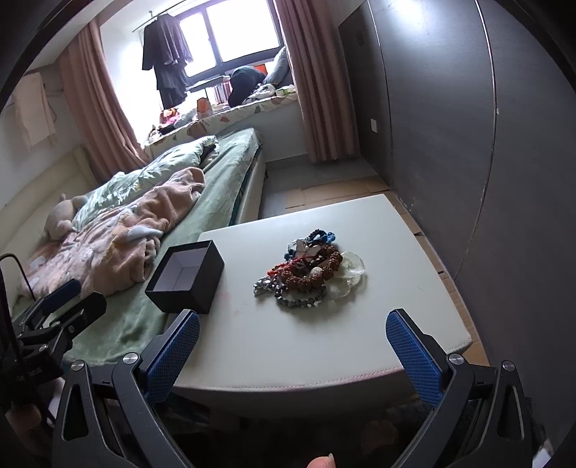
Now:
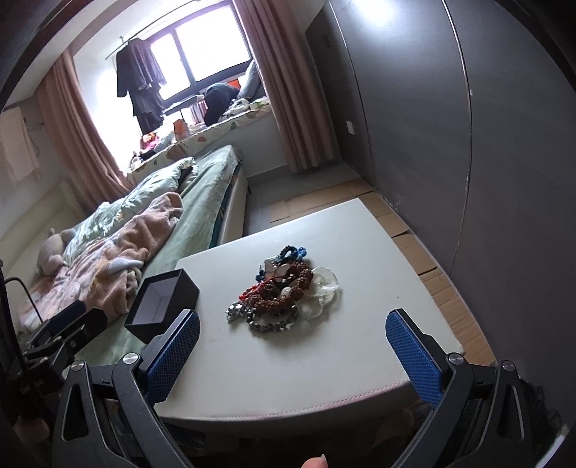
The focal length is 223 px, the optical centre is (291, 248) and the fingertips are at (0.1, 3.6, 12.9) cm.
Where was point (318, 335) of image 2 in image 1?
[344, 314]
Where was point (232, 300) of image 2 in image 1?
[259, 275]
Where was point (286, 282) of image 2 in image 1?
[314, 263]
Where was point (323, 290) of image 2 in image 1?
[350, 273]
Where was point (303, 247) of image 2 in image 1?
[332, 232]
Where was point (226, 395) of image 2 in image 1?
[250, 366]
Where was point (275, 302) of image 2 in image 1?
[307, 280]
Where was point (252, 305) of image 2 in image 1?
[282, 280]
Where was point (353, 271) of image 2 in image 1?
[378, 260]
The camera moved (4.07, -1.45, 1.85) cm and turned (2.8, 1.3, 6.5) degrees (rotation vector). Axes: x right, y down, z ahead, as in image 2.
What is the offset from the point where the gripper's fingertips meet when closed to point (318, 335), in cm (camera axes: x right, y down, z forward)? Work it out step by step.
Match in image 1: (344, 314)
Lens distortion: too large to triangulate
Depth ≈ 25.5 cm
Right of the camera ≈ 3.2 cm
Down from the camera ≈ 10.6 cm
Offset = (right, down, depth) − fingertips = (3.2, 10.6, 25.5) − (0.1, 3.6, 12.9) = (3.1, 7.0, 12.6) cm
Is that point where the fingertips would close? no
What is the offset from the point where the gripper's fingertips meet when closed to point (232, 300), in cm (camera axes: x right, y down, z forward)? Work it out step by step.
Match in image 1: (259, 275)
Lens distortion: too large to triangulate
Depth ≈ 34.4 cm
Right of the camera ≈ -9.6 cm
Down from the camera ≈ 8.4 cm
Offset = (right, down, depth) − fingertips = (-9.6, 8.4, 34.4) − (0.1, 3.6, 12.9) = (-9.7, 4.8, 21.5) cm
Is that point where the fingertips would close? no
